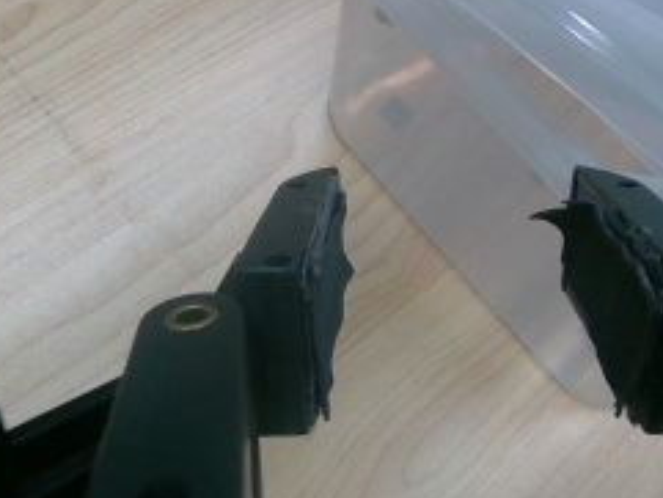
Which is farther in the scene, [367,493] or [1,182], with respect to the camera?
[1,182]

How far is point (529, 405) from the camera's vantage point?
0.213 metres

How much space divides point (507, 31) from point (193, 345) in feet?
0.311

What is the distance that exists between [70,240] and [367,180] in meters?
0.107

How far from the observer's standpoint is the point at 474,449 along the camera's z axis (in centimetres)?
20.7

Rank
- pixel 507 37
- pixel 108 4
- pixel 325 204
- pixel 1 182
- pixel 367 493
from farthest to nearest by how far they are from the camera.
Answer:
pixel 108 4, pixel 1 182, pixel 367 493, pixel 507 37, pixel 325 204

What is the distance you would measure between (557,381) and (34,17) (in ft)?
0.795

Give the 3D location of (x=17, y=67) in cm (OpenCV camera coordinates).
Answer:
(-11.5, -6.8, 23.5)

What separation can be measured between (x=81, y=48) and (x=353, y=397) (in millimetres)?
167

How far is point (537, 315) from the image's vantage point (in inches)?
7.89

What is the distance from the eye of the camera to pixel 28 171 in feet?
0.735

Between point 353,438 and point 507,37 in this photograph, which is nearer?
point 507,37

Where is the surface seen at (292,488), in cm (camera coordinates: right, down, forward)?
(-1.1, 7.7, 20.0)

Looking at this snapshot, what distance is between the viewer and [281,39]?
249 mm

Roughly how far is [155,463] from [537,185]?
0.128 metres

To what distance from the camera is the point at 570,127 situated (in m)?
0.121

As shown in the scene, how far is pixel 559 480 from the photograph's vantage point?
0.206m

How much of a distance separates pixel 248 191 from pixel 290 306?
15.3 centimetres

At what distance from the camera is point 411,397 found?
21.1 cm

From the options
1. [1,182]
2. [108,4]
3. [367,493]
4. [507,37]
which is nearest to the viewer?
[507,37]

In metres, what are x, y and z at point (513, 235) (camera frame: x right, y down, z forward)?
(0.058, -0.004, 0.184)

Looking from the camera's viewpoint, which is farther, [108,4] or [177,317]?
[108,4]

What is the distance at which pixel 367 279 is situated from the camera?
0.728 ft
